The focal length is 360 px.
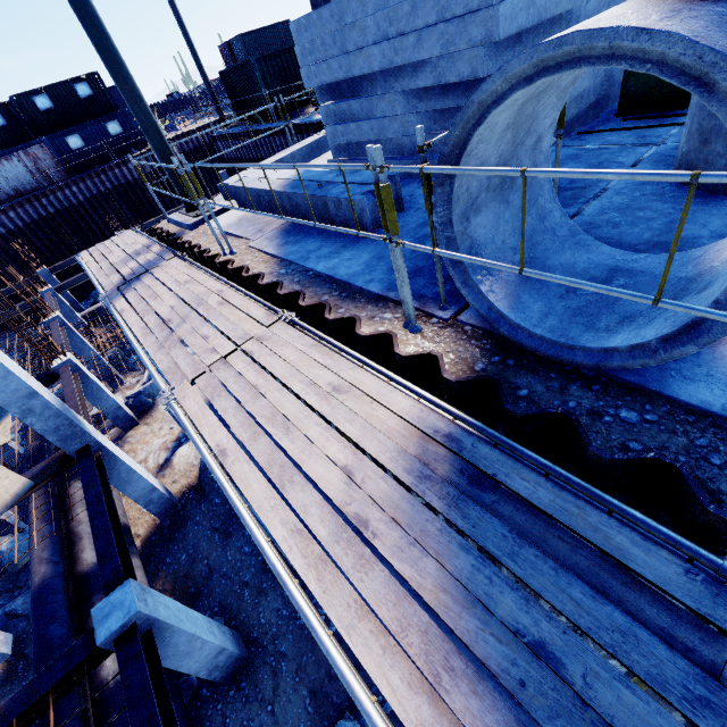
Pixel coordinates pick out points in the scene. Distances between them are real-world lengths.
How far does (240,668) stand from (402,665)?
804cm

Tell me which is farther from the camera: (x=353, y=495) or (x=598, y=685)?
(x=353, y=495)

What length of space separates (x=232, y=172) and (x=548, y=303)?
24915 mm

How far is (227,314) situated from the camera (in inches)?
180

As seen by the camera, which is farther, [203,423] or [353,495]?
[203,423]

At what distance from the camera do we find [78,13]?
573 cm

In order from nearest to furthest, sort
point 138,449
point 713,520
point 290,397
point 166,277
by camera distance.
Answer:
point 713,520 < point 290,397 < point 166,277 < point 138,449

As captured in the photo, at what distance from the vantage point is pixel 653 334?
198 cm

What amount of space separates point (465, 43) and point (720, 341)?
4275mm

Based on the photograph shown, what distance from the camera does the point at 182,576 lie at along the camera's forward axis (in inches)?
383

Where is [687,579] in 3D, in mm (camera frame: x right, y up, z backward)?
(1387, -926, -1555)

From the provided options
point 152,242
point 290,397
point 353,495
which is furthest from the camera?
point 152,242

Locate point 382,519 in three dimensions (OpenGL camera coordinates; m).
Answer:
(0.11, -0.90, -2.10)

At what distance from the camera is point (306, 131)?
15039mm

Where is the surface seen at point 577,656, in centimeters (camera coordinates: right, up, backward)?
(86, -118, -147)

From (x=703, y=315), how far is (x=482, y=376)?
48.9 inches

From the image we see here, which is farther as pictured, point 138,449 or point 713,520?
point 138,449

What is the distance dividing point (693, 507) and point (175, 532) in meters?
12.1

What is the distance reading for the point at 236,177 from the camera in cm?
809

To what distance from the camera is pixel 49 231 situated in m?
25.0

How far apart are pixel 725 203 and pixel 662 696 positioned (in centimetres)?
390

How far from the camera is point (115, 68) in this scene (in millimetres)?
6191

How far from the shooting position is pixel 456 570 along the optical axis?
1806 mm
